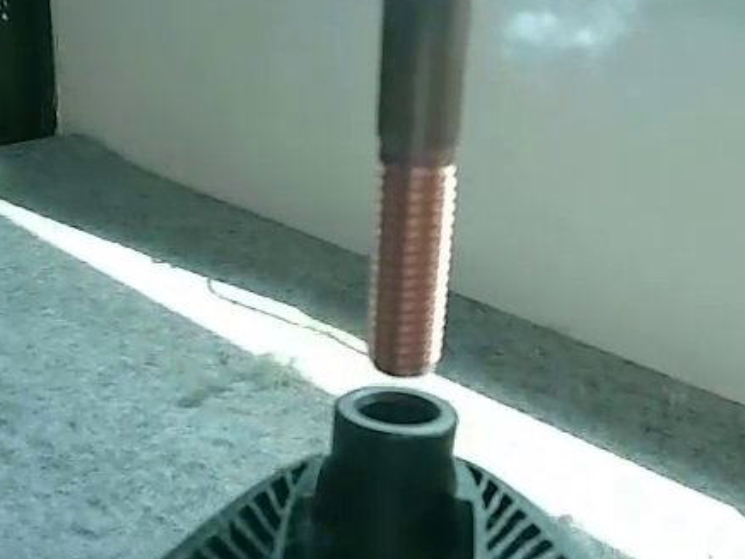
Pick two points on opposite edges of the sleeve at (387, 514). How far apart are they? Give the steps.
Actual span ≈ 2.2 cm
Opposite edges: (315, 514), (457, 514)
Span in the image = 457 - 315 = 142 px
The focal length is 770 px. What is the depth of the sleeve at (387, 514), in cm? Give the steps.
Distance from the camera = focal length * actual span / span in the image = 770 * 2.2 / 142 = 11.9 cm
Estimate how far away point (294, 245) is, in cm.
59.1
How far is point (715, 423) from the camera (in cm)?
44.7
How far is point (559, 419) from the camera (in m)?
0.427
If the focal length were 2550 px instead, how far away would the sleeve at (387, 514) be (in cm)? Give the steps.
Distance from the camera = focal length * actual span / span in the image = 2550 * 2.2 / 142 = 39.5 cm
